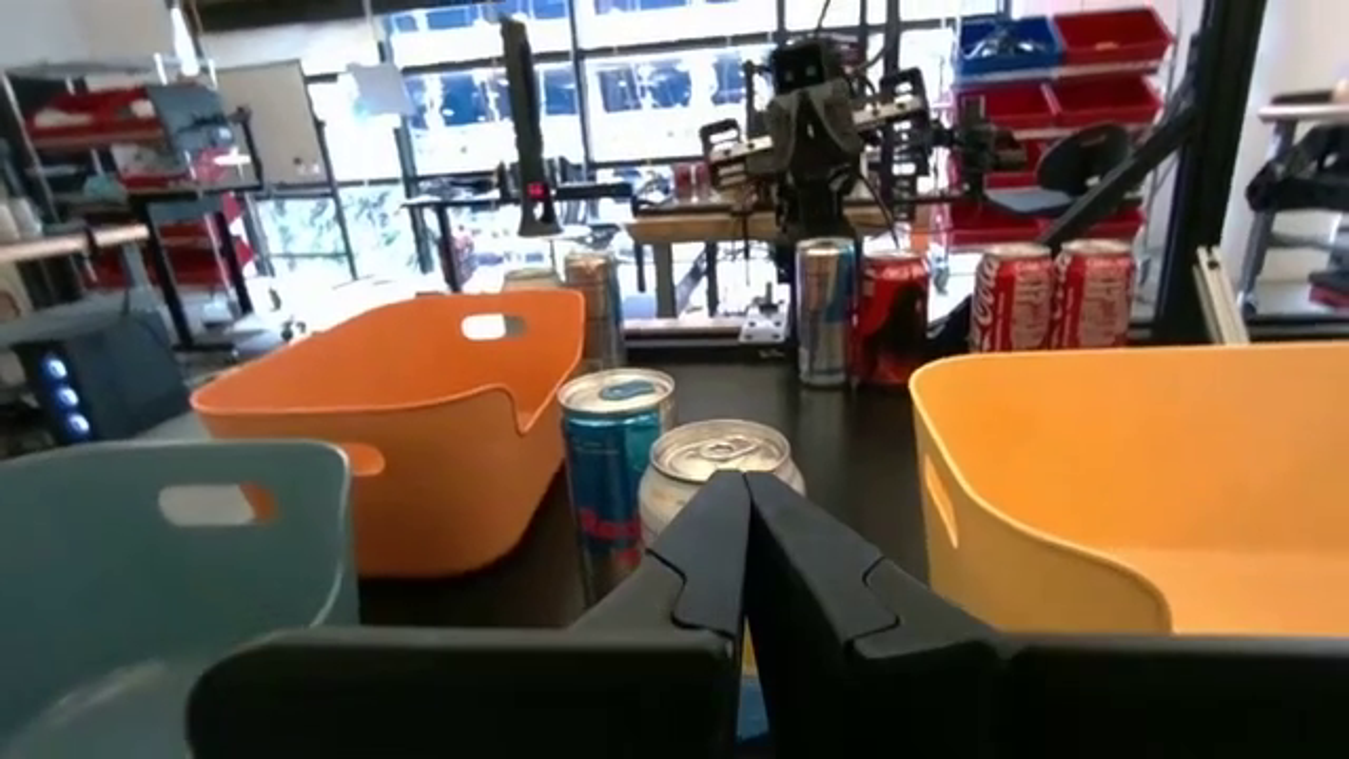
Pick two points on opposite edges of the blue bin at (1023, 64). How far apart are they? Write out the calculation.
Real size ≈ 63.5 cm
Edge pixels: (960, 51), (1061, 43)
Size in the image = √((1061 - 960)² + (51 - 43)²) = 101 px
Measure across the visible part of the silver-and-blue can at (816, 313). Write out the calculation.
Real size ≈ 5.3 cm
Edge pixels: (795, 313), (852, 313)
Size in the image = 852 - 795 = 57 px
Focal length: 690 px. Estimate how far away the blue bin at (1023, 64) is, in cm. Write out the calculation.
Distance = focal length × real size / size in the image = 690 × 63.5 / 101 = 433.8 cm
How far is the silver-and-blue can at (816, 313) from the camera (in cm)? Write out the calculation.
Distance = focal length × real size / size in the image = 690 × 5.3 / 57 = 64.2 cm
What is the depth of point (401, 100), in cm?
452.3
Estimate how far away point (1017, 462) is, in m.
0.374
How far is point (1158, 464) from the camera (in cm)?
37.2
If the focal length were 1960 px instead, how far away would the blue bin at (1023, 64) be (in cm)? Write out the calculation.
Distance = focal length × real size / size in the image = 1960 × 63.5 / 101 = 1232.3 cm
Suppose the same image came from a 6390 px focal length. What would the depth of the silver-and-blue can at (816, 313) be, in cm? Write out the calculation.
Distance = focal length × real size / size in the image = 6390 × 5.3 / 57 = 594.2 cm
